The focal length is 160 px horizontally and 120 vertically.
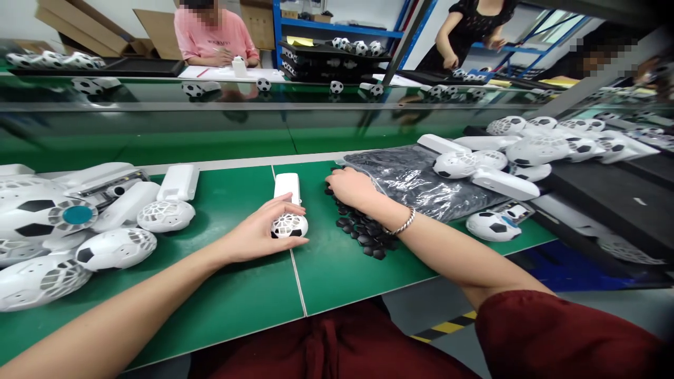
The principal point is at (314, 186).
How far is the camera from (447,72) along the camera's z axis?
56.28 inches

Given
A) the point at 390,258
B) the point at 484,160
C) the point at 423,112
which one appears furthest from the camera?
the point at 423,112

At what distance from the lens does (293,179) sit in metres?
0.323

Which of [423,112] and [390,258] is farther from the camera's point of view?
[423,112]

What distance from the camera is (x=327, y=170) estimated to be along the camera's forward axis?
38.1 centimetres

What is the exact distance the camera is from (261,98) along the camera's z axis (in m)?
0.803

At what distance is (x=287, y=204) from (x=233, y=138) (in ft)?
4.527

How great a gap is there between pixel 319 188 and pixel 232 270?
229 mm

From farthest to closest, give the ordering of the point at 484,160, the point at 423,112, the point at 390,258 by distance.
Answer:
the point at 423,112
the point at 484,160
the point at 390,258

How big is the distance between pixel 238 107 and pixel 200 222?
54.50 inches

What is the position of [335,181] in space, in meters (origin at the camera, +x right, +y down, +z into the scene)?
(0.036, -0.012, 0.277)

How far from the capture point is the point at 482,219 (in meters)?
0.281

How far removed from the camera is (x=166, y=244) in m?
0.248

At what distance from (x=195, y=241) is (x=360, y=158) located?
1.228 feet

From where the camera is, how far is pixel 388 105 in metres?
2.860

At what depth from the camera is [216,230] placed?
27.4 centimetres

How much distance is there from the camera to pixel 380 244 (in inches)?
10.81

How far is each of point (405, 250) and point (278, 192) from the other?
0.254m

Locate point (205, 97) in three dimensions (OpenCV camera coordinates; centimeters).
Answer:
(-45.1, -49.4, 67.6)

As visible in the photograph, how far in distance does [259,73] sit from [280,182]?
1.058 meters

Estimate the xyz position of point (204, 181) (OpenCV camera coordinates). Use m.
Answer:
(-0.227, -0.015, 0.337)
